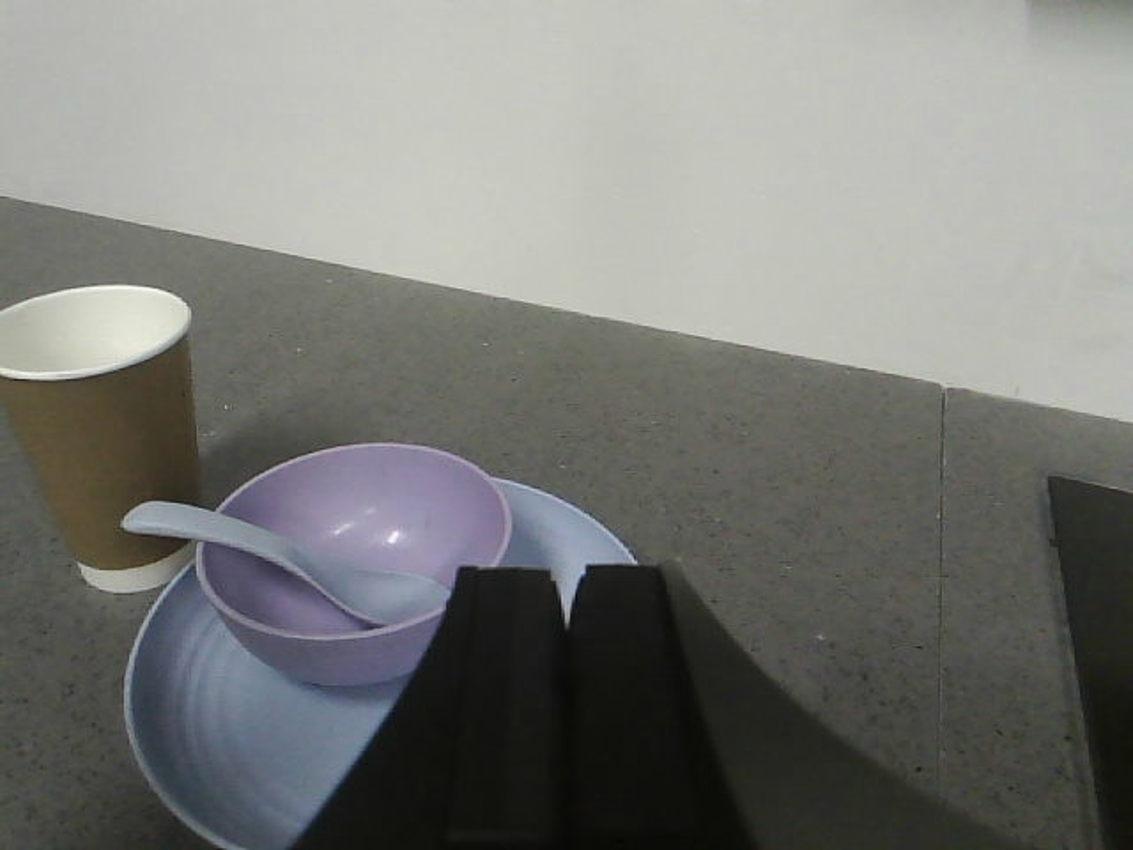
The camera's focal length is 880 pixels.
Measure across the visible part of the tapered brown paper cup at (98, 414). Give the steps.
Real size ~ 14.6 cm
Edges: (91, 288), (108, 590)
Apparent size = sqrt((108 - 91)**2 + (590 - 288)**2) = 302 px
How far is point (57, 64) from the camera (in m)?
0.810
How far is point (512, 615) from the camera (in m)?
0.100
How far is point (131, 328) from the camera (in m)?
0.433
